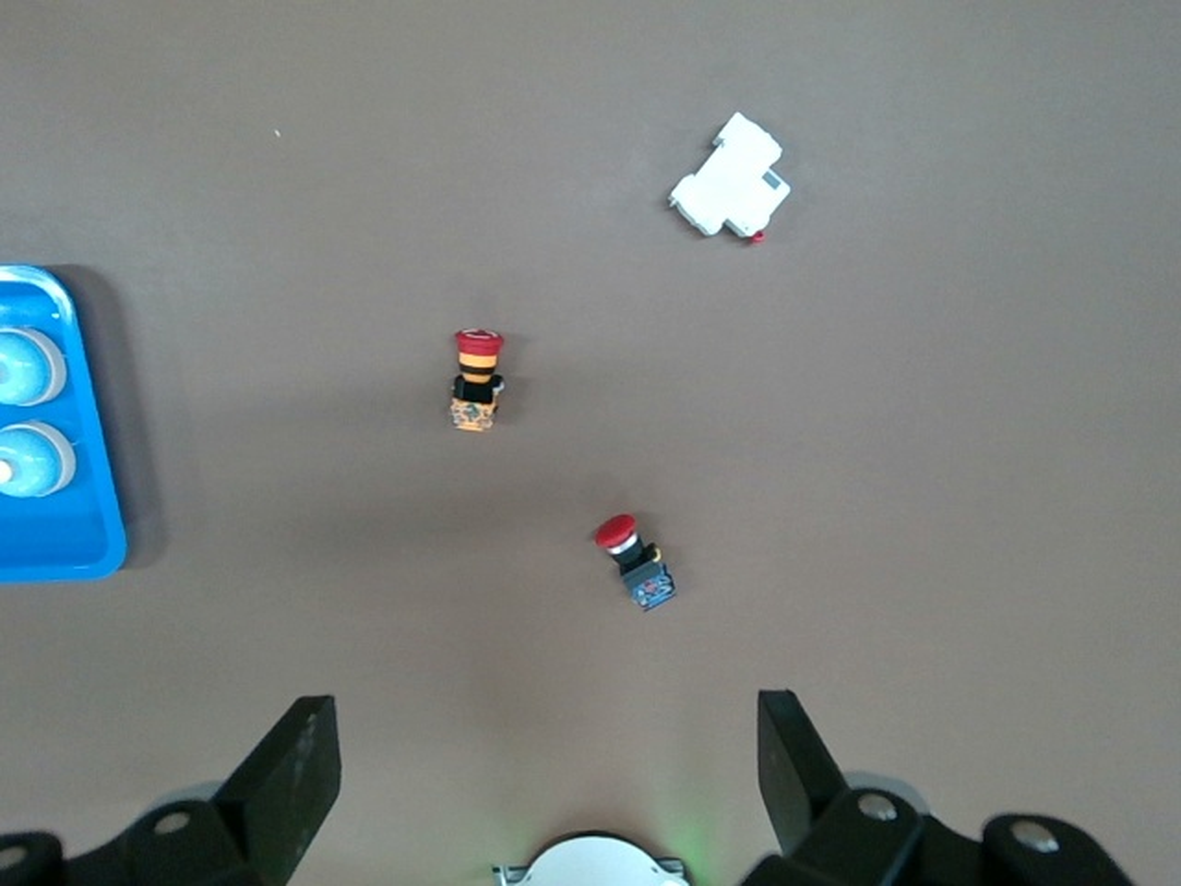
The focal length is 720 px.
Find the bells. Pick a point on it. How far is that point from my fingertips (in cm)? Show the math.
Where the fingertips would meet: pixel (547, 706), depth ~ 16.4 cm
Bells: pixel (23, 366), depth ~ 56.1 cm
Forward = object depth - fingertip depth = 56.1 - 16.4 = 39.7 cm
Right of the fingertips ~ -44.3 cm
Down from the fingertips ~ -12.3 cm
Total distance = sqrt(forward**2 + right**2 + down**2) = sqrt(39.7**2 + (-44.3)**2 + (-12.3)**2) = 60.7 cm
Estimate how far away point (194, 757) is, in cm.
68.9
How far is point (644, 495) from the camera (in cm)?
61.3
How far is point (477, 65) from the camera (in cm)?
53.1
